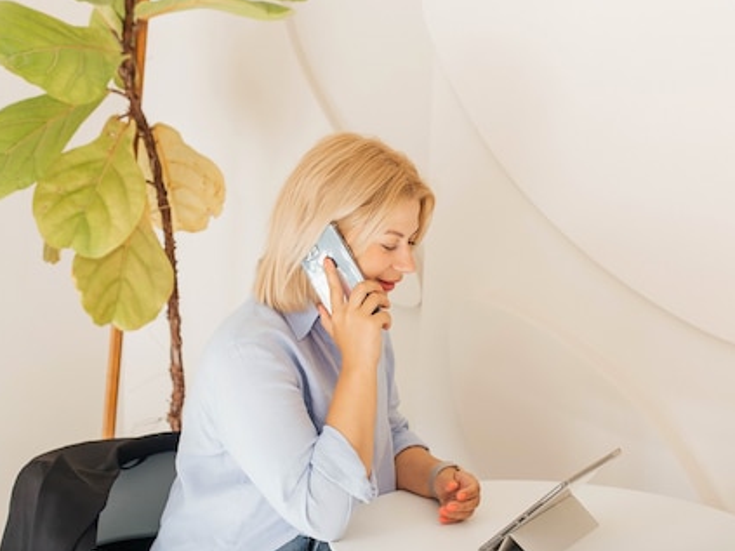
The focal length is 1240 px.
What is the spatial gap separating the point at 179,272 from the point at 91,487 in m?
1.33

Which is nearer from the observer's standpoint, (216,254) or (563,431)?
(563,431)

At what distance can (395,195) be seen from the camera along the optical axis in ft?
6.47

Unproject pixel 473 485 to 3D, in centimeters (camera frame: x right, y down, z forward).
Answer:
(17, 35, 204)

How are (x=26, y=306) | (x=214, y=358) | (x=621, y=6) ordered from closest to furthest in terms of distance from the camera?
(x=214, y=358) → (x=621, y=6) → (x=26, y=306)

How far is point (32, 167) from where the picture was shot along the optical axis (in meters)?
2.24

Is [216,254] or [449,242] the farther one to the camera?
[216,254]

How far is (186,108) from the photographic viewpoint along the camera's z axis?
3110mm

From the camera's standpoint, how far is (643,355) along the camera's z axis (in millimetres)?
2346

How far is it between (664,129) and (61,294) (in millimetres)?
1487

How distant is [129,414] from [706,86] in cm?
178

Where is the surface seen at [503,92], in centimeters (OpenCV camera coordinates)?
(27, -37, 248)

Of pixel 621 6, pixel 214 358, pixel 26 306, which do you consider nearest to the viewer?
pixel 214 358

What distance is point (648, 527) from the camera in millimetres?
1989

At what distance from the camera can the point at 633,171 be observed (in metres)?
2.31

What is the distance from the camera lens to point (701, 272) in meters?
2.24

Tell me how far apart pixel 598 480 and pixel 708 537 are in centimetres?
56

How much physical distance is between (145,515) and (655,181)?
3.58 feet

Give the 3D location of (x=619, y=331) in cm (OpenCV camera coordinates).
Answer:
(49, 11, 238)

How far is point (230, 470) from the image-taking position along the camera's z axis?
1.94 m

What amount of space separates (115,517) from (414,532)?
50 cm

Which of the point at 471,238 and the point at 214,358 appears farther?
the point at 471,238

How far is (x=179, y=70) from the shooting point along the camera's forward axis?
3111 millimetres
